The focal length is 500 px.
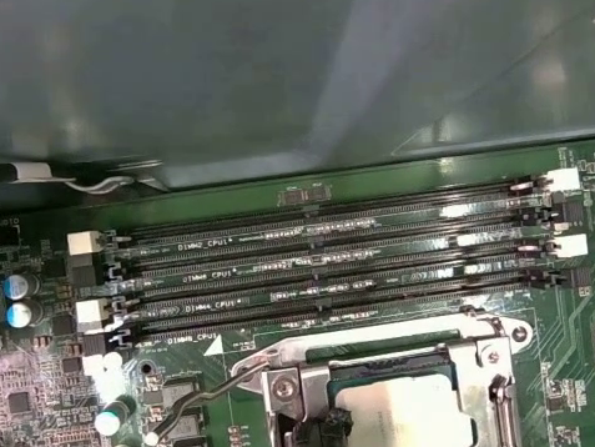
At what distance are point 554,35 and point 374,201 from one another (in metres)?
0.096

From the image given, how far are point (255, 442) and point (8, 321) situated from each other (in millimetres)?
92

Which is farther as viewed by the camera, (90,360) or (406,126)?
(90,360)

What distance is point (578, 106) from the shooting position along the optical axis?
0.413ft

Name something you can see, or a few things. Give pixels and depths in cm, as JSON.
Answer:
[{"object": "cpu", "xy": [417, 411], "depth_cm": 15.9}]

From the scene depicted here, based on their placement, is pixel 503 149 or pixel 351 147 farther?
pixel 503 149

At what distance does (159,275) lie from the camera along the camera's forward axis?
16.3cm

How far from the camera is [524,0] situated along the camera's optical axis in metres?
0.063

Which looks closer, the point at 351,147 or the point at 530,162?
the point at 351,147

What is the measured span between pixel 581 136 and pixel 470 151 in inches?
1.56

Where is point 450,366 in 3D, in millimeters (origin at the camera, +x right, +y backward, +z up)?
(51, -162, -48)

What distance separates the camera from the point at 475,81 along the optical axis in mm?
93

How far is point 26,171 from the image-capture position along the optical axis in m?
0.119

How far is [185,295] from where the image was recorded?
6.44 inches

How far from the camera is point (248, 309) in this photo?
0.542 ft

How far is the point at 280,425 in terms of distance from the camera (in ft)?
0.528

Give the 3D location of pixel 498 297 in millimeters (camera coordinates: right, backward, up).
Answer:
(69, -170, -26)

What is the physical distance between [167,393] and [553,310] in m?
0.135
